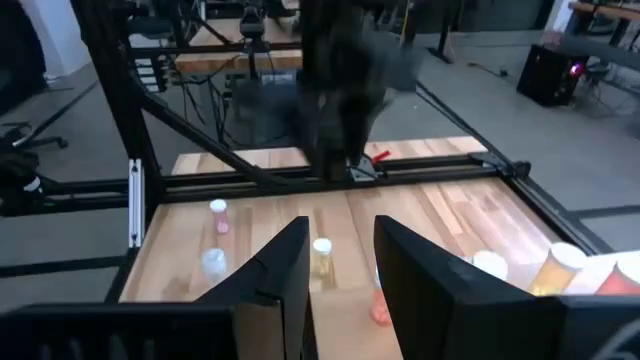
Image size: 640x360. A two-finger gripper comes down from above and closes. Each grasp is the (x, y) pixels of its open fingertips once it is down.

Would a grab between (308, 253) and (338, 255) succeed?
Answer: Yes

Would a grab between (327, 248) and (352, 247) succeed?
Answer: No

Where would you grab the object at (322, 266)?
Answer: [[310, 258], [336, 258]]

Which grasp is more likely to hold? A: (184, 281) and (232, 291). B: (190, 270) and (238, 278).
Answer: B

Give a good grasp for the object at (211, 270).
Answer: [[197, 277], [234, 264]]

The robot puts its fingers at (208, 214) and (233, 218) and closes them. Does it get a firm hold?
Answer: Yes

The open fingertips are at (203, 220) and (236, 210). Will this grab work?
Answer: Yes

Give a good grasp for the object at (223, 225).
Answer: [[202, 215], [239, 217]]

